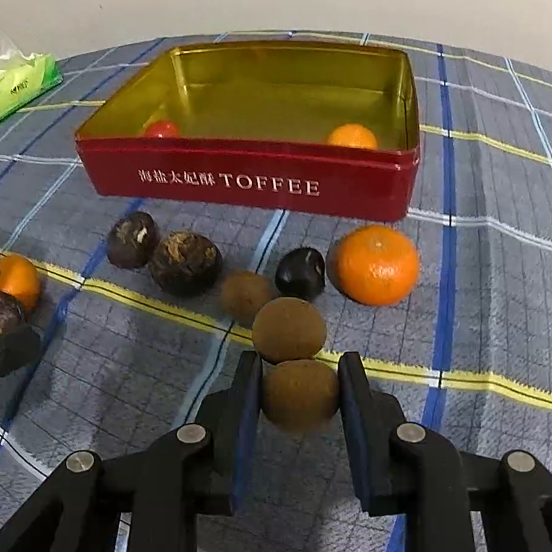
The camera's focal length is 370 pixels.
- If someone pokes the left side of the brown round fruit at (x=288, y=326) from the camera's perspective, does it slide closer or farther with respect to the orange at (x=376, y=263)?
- closer
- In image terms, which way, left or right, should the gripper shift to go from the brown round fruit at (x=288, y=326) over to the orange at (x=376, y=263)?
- right
